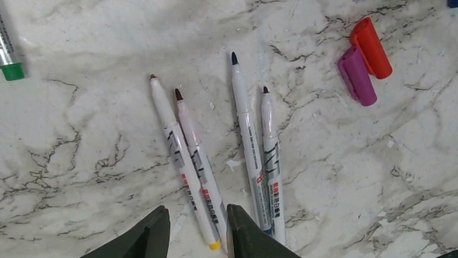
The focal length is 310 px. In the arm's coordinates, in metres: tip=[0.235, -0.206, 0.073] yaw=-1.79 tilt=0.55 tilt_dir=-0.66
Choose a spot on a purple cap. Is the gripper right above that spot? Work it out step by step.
Purple cap: pixel (351, 64)
Spot straight below the gripper: (178, 170)
Gap right in the picture ≈ 0.115 m
Gap up in the picture ≈ 0.065 m
Picture right, in the arm's axes = (cos(yaw), sin(yaw)) = (cos(-1.79), sin(-1.79)) = (-0.217, -0.976)
Picture up, in the arm's axes = (-sin(yaw), cos(yaw)) = (0.976, -0.217)
Move = gap right × picture right + gap up × picture up = 0.115 × (-0.217, -0.976) + 0.065 × (0.976, -0.217) = (0.038, -0.126) m
New position = tip + move = (0.235, -0.206) + (0.038, -0.126) = (0.273, -0.332) m
Length of the move = √(0.038² + (-0.126)²) = 0.132 m
Lined up (within 0.02 m)? 0.132 ≥ 0.02, so no
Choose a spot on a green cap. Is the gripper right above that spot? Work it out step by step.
Green cap: pixel (12, 72)
Spot straight below the gripper: (178, 170)
Gap right in the picture ≈ -0.082 m
Gap up in the picture ≈ 0.064 m
Picture right, in the arm's axes = (cos(yaw), sin(yaw)) = (cos(-1.79), sin(-1.79)) = (-0.217, -0.976)
Picture up, in the arm's axes = (-sin(yaw), cos(yaw)) = (0.976, -0.217)
Move = gap right × picture right + gap up × picture up = -0.082 × (-0.217, -0.976) + 0.064 × (0.976, -0.217) = (0.080, 0.066) m
New position = tip + move = (0.235, -0.206) + (0.080, 0.066) = (0.315, -0.140) m
Length of the move = √(0.080² + 0.066²) = 0.104 m
Lined up (within 0.02 m)? 0.104 ≥ 0.02, so no
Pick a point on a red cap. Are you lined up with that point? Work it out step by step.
Red cap: pixel (365, 40)
Spot straight below the gripper: (178, 170)
Gap right in the picture ≈ 0.121 m
Gap up in the picture ≈ 0.080 m
Picture right, in the arm's axes = (cos(yaw), sin(yaw)) = (cos(-1.79), sin(-1.79)) = (-0.217, -0.976)
Picture up, in the arm's axes = (-sin(yaw), cos(yaw)) = (0.976, -0.217)
Move = gap right × picture right + gap up × picture up = 0.121 × (-0.217, -0.976) + 0.080 × (0.976, -0.217) = (0.052, -0.135) m
New position = tip + move = (0.235, -0.206) + (0.052, -0.135) = (0.287, -0.341) m
Length of the move = √(0.052² + (-0.135)²) = 0.145 m
Lined up (within 0.02 m)? 0.145 ≥ 0.02, so no
